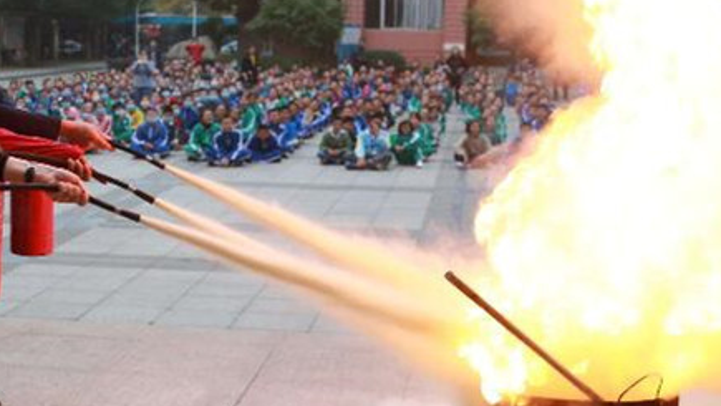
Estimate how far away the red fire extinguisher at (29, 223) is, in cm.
522.7
